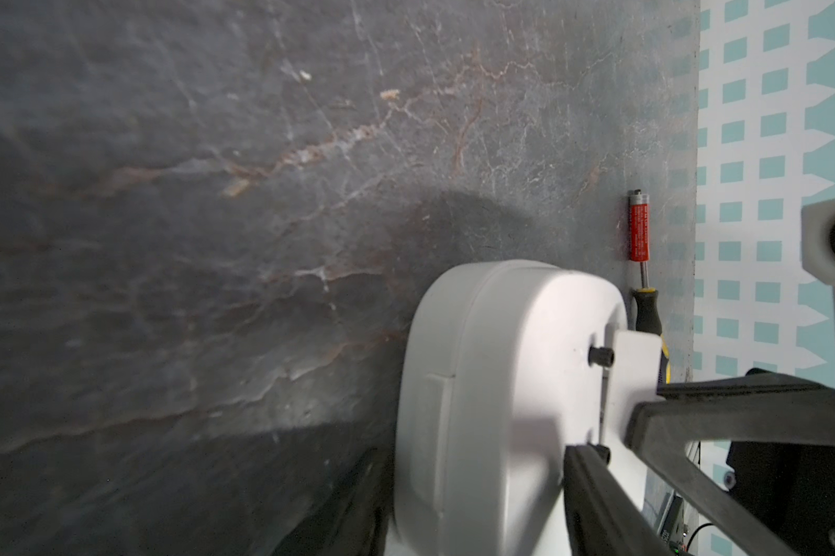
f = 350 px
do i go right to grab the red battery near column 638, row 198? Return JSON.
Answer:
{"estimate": true}
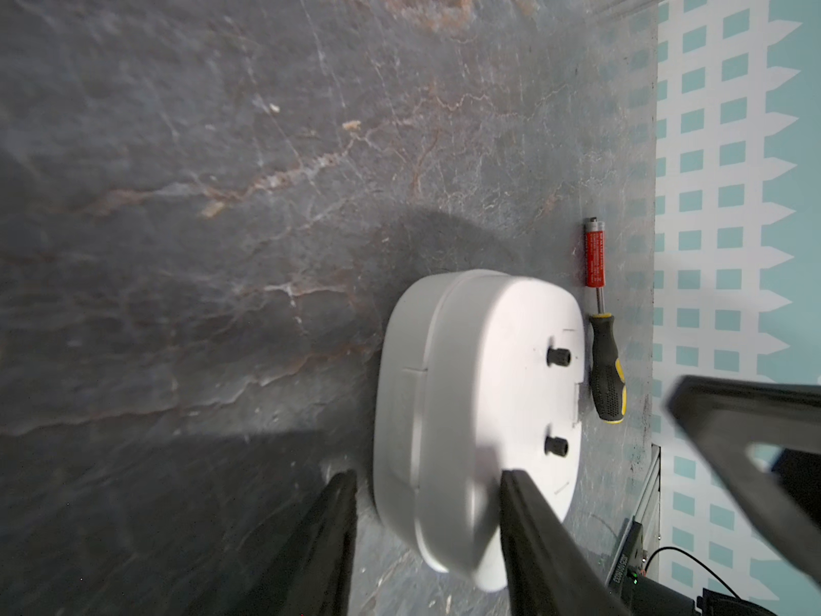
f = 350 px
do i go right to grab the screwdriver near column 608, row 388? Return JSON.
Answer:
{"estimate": true}
